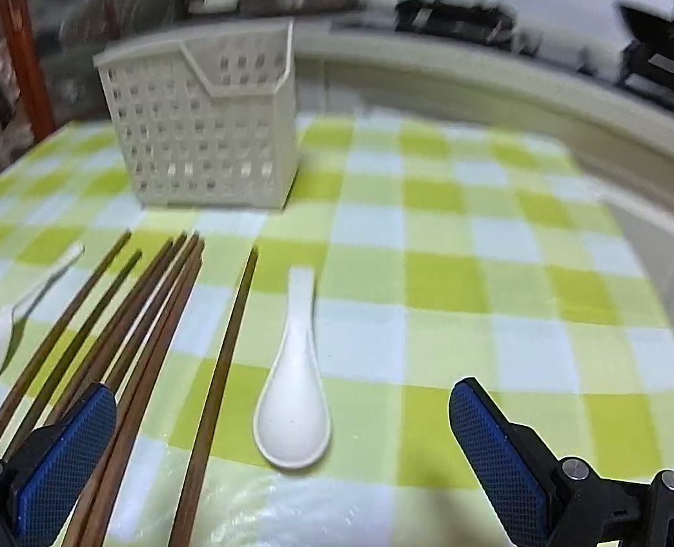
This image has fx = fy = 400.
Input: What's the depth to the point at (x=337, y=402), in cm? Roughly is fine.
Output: Approximately 20 centimeters
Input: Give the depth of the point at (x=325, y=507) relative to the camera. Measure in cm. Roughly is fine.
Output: Approximately 16 centimeters
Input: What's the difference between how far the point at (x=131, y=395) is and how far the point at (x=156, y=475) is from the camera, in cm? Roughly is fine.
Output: Approximately 3 centimeters
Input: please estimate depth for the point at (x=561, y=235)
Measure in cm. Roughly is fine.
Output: Approximately 31 centimeters
